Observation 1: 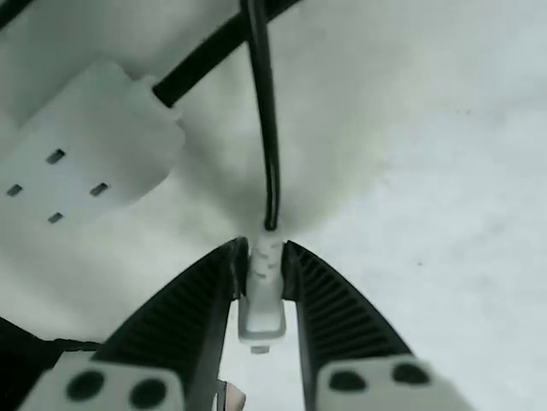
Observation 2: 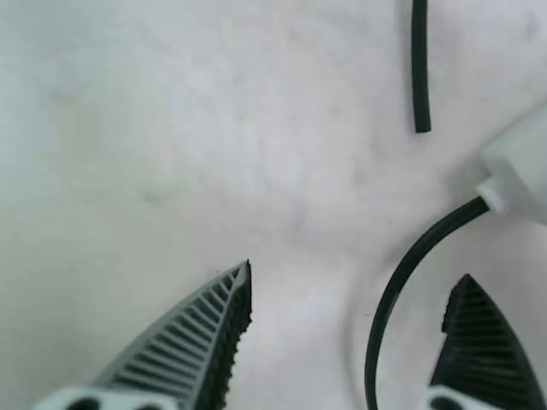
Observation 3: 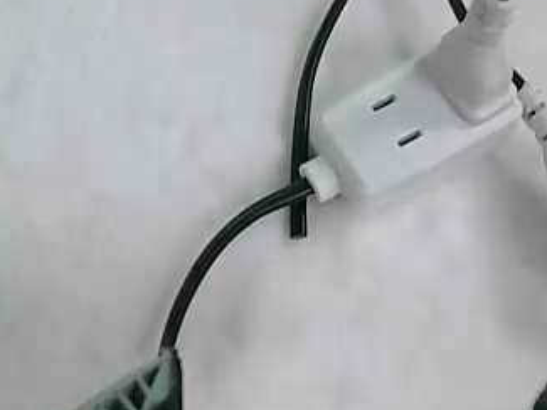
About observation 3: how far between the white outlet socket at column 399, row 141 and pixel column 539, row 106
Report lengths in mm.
38 millimeters.

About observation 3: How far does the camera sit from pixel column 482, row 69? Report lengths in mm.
180 millimeters.

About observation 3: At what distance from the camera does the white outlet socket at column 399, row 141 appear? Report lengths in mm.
191 millimeters.

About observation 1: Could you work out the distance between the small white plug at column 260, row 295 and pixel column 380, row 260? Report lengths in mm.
40 millimeters.

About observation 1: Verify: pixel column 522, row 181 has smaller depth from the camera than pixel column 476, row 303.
Yes.

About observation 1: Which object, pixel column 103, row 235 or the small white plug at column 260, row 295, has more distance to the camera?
Pixel column 103, row 235.

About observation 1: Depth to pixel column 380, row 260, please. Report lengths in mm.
126 millimeters.

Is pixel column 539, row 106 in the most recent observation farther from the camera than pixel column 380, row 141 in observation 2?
Yes.

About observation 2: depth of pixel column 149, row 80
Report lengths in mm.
135 millimeters.

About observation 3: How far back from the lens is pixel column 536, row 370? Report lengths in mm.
192 millimeters.

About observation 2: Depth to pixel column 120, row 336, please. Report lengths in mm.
150 millimeters.

